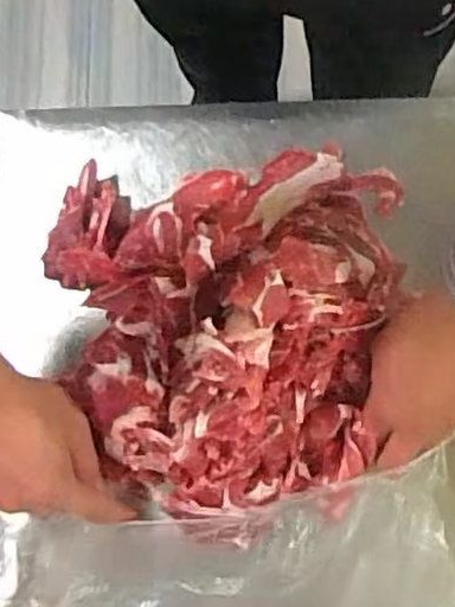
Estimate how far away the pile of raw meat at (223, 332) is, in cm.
55.5
